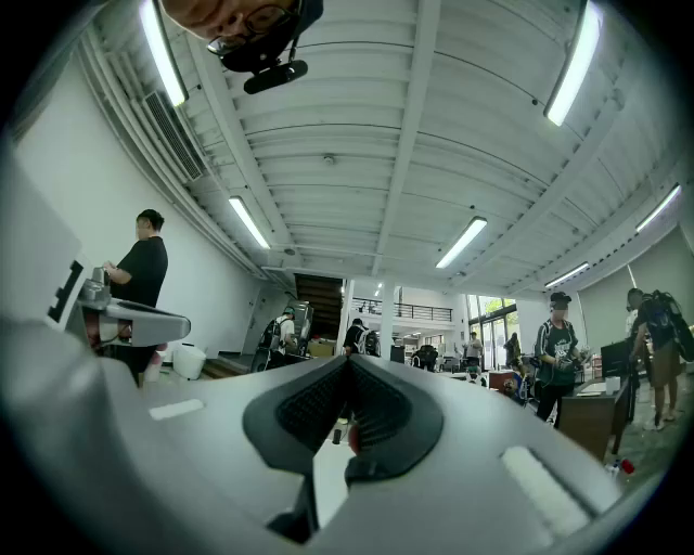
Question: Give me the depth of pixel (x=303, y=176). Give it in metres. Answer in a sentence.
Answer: Its depth is about 1.7 m.

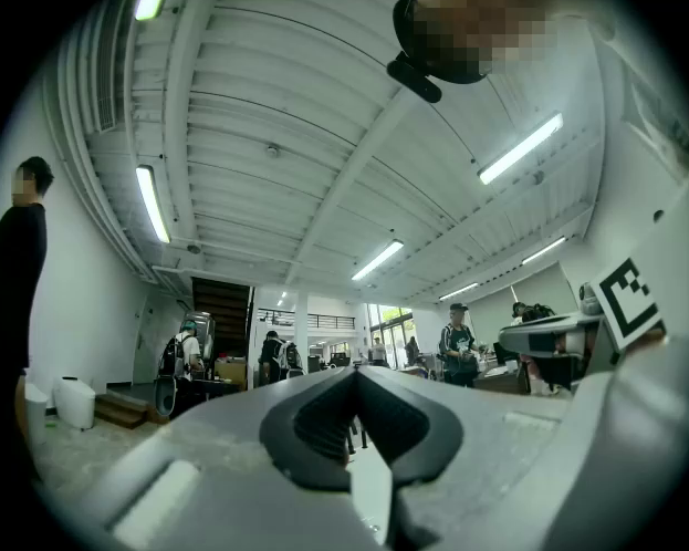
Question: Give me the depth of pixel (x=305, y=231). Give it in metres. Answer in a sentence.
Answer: Its depth is about 2.3 m.

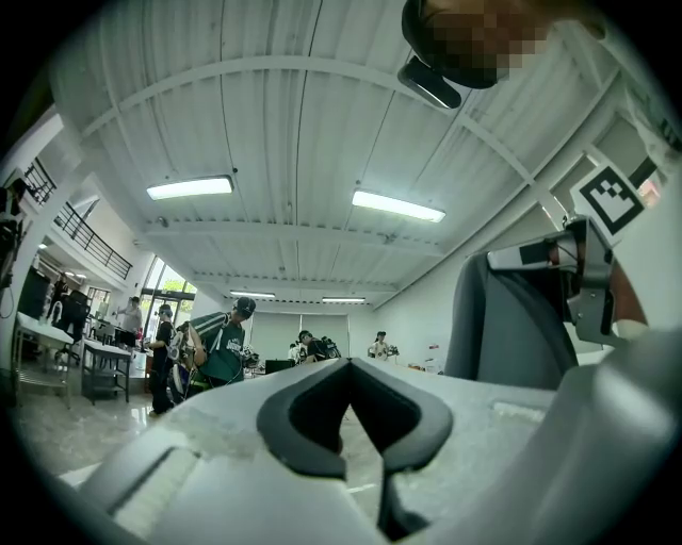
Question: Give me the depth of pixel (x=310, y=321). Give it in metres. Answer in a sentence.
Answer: Its depth is about 4.7 m.

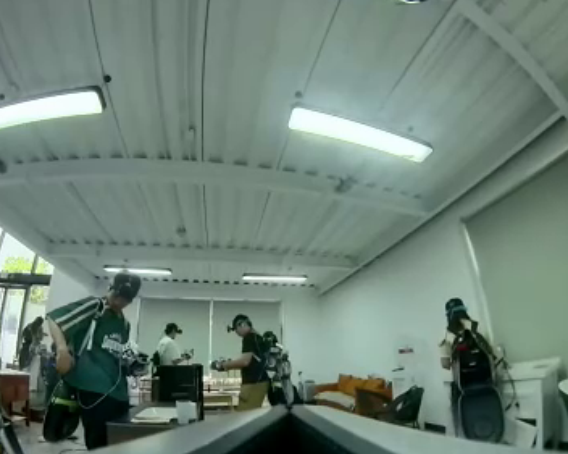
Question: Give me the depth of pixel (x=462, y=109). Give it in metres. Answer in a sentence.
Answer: Its depth is about 1.7 m.

